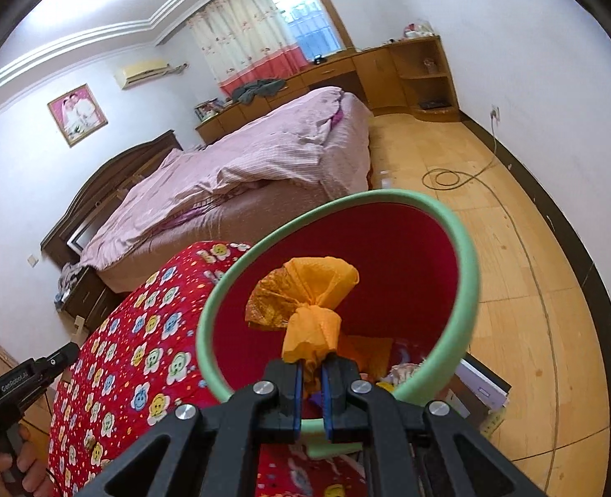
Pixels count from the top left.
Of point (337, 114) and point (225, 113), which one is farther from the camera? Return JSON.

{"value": "point (225, 113)"}

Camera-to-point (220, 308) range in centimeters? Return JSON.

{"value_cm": 24.4}

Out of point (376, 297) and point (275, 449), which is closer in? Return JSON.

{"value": "point (275, 449)"}

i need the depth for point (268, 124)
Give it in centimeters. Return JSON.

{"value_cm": 149.8}

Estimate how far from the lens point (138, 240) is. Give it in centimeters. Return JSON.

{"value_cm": 113.5}

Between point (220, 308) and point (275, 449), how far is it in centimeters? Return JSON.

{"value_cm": 14.8}

